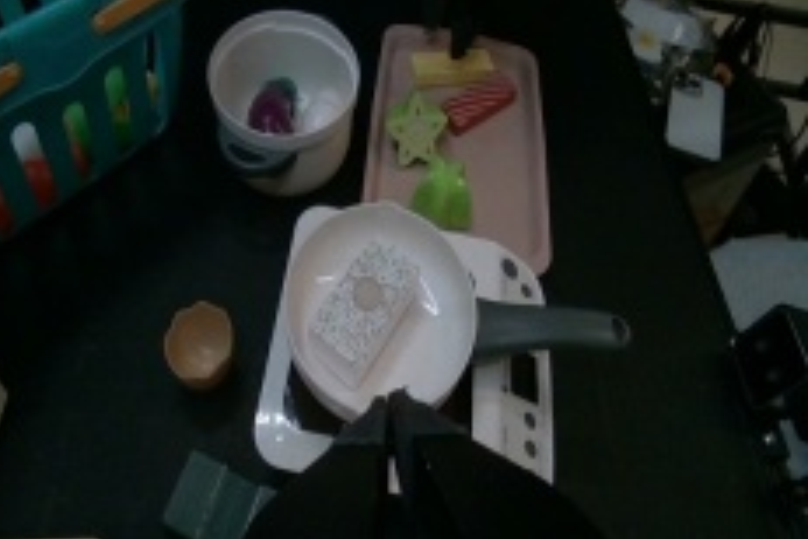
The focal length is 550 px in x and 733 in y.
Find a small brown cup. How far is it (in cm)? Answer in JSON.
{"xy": [197, 341], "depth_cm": 36.3}
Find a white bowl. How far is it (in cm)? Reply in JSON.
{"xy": [281, 96], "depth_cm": 46.2}
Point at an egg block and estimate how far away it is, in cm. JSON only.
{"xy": [438, 68], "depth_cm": 50.8}
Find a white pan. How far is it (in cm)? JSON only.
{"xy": [442, 327], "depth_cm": 33.4}
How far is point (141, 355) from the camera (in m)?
0.377
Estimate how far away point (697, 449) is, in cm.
37.5
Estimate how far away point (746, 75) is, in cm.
86.6
